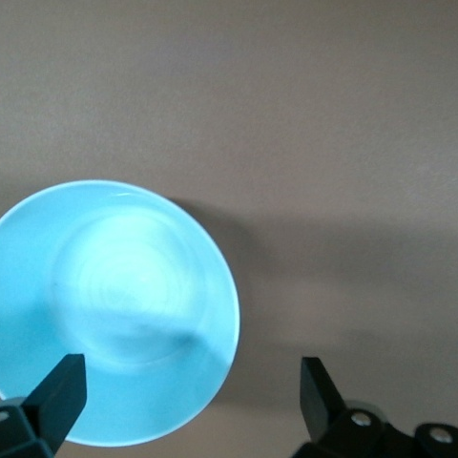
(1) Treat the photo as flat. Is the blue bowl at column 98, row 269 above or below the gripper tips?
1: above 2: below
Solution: 1
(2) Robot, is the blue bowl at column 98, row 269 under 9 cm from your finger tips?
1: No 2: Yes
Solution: 2
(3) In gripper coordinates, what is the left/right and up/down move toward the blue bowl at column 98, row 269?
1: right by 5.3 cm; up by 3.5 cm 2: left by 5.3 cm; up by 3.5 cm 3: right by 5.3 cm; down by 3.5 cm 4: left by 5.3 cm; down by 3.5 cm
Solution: 2
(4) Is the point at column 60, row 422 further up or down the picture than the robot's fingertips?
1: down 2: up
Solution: 1
